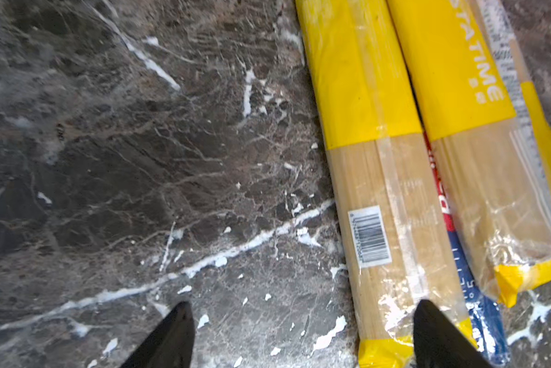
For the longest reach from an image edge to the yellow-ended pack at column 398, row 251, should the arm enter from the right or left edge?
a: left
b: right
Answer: a
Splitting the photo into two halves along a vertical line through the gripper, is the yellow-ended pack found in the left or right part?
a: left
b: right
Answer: b
